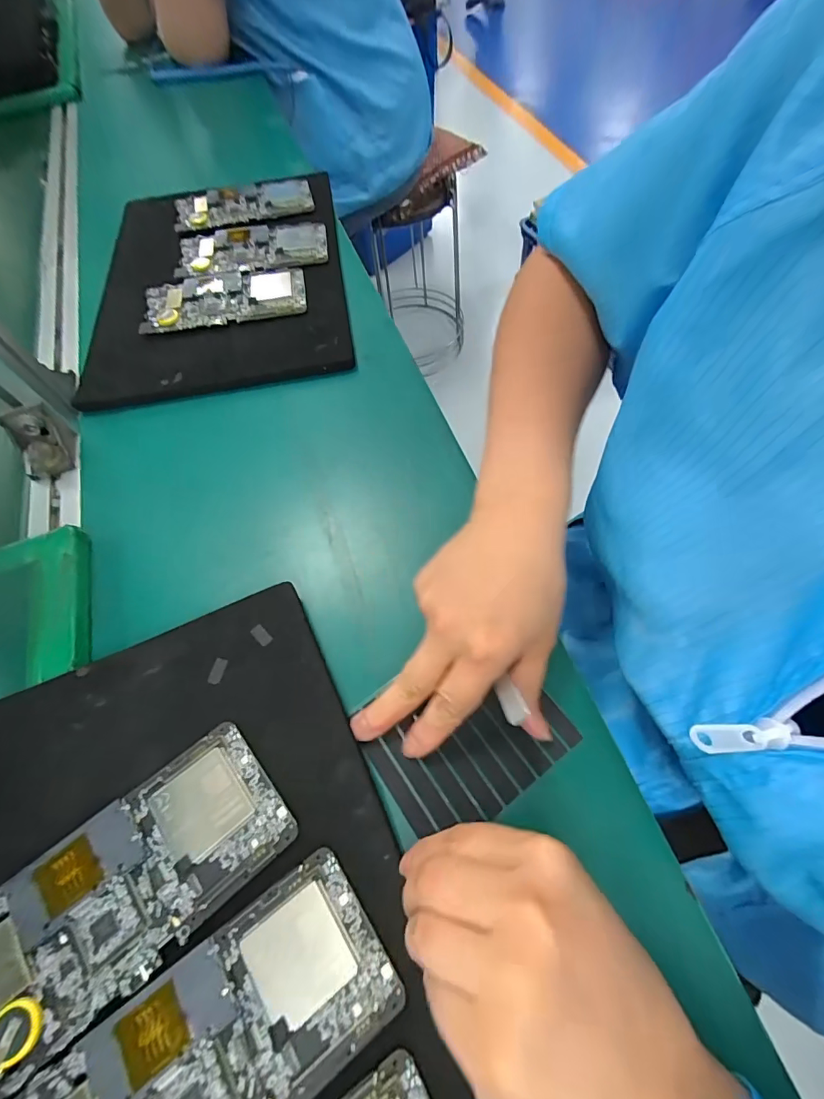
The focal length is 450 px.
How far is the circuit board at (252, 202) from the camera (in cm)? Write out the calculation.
Opposite edges: (175, 215), (312, 194)
True span ~ 16.2 cm
Apparent span = sqrt((312 - 175)**2 + (215 - 194)**2) = 139 px
Distance from the camera = focal length * true span / apparent span = 450 * 16.2 / 139 = 52.4 cm
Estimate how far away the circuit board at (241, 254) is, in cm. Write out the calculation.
Opposite edges: (180, 257), (327, 242)
True span ~ 15.9 cm
Apparent span = sqrt((327 - 180)**2 + (257 - 242)**2) = 148 px
Distance from the camera = focal length * true span / apparent span = 450 * 15.9 / 148 = 48.3 cm
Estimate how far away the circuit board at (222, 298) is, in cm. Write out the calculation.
Opposite edges: (145, 310), (306, 289)
True span ~ 16.1 cm
Apparent span = sqrt((306 - 145)**2 + (310 - 289)**2) = 162 px
Distance from the camera = focal length * true span / apparent span = 450 * 16.1 / 162 = 44.7 cm
